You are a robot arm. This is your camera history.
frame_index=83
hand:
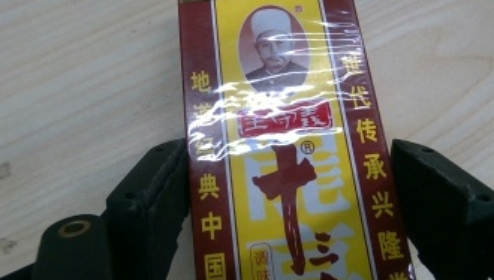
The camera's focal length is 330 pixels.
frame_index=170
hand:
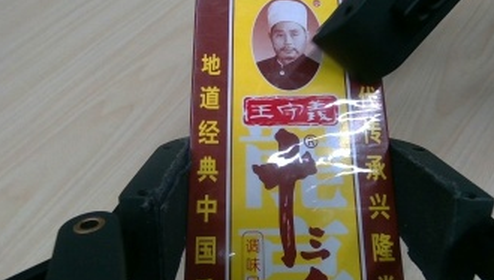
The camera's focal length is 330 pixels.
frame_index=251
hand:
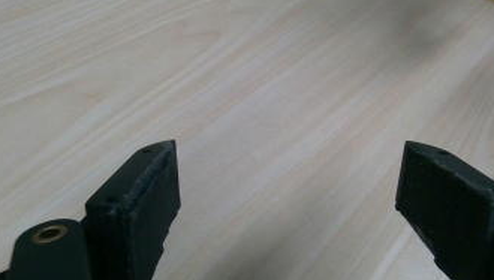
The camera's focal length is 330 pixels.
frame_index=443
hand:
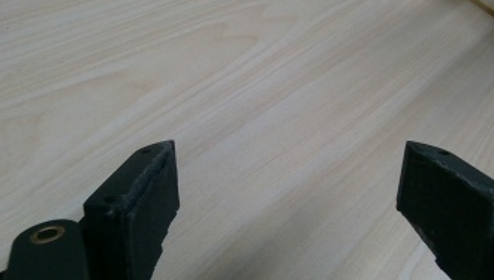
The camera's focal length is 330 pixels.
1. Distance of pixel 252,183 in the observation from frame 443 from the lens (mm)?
161 mm
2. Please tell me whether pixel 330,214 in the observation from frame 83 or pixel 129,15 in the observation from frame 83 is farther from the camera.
pixel 129,15 in the observation from frame 83
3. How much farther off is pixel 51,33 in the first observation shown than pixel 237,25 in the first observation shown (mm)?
47 mm
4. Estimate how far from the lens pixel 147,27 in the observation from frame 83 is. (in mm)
137 mm
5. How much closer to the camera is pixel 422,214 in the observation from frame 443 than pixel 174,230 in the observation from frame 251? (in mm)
55 mm
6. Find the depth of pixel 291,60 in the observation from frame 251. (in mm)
201 mm
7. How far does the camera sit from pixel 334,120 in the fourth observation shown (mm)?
191 mm
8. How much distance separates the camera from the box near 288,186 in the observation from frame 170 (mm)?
82 mm
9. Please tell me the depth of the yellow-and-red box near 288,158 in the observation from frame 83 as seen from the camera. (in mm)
82 mm
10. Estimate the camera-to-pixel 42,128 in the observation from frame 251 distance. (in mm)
163 mm
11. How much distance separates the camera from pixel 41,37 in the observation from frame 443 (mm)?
190 mm
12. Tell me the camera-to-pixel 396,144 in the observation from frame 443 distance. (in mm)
188 mm
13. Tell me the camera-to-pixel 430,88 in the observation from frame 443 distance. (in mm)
218 mm
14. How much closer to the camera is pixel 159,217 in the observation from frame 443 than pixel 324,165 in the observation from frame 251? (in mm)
81 mm
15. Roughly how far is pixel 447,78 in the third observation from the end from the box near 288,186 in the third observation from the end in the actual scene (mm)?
168 mm
